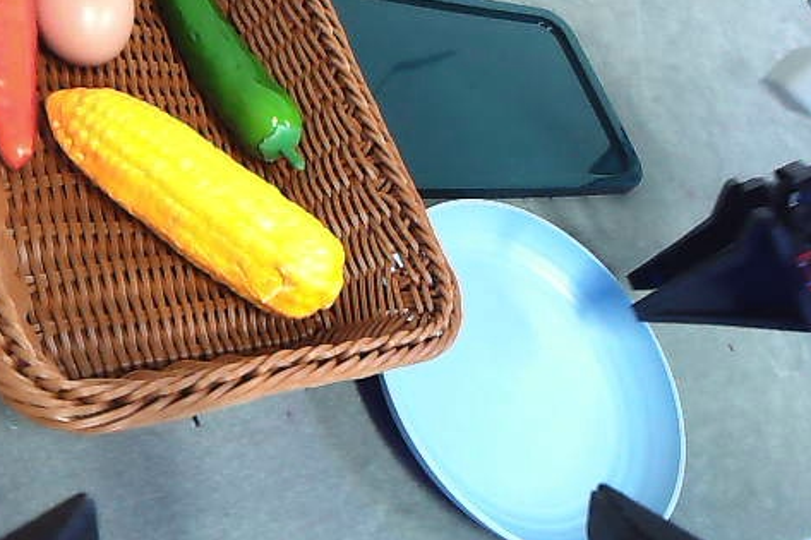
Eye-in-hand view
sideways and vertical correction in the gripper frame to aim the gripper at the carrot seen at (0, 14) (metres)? left by 0.139 metres / up by 0.077 metres
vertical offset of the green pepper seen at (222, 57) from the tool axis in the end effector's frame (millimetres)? up by 60 millimetres
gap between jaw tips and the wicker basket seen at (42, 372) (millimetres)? about 146 millimetres
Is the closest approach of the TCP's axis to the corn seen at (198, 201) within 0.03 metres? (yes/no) no
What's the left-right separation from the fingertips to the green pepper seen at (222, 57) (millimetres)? left by 60 millimetres
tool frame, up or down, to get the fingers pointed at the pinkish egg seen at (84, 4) up
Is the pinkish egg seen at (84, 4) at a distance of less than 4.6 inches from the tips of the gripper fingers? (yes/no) no
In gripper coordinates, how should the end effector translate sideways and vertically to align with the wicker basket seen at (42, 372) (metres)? left by 0.092 metres / down by 0.025 metres
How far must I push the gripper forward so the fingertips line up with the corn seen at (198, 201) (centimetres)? about 19.9 centimetres
